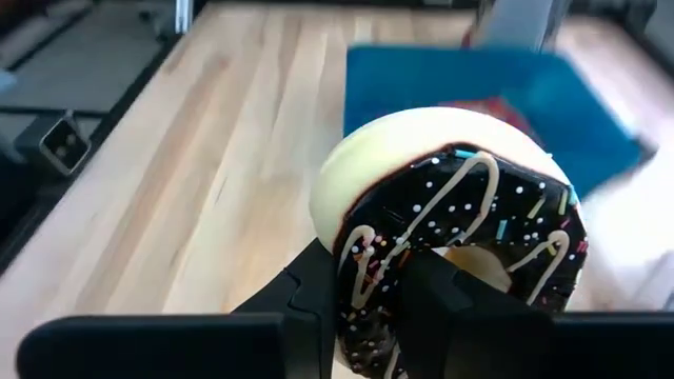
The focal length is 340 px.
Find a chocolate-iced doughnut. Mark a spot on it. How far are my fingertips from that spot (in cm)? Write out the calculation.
Where the fingertips would meet: at (369, 245), depth ≈ 10.9 cm
Chocolate-iced doughnut: at (438, 179), depth ≈ 6.9 cm
Forward = object depth - fingertip depth = 6.9 - 10.9 = -4.0 cm
Right of the fingertips ≈ 1.0 cm
Down from the fingertips ≈ -2.0 cm
Straight-line distance = sqrt(forward^2 + right^2 + down^2) = sqrt((-4.0)^2 + 1.0^2 + (-2.0)^2) = 4.6 cm
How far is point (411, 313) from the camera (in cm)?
7.9
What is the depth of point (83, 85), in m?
1.831
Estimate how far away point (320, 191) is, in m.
0.082
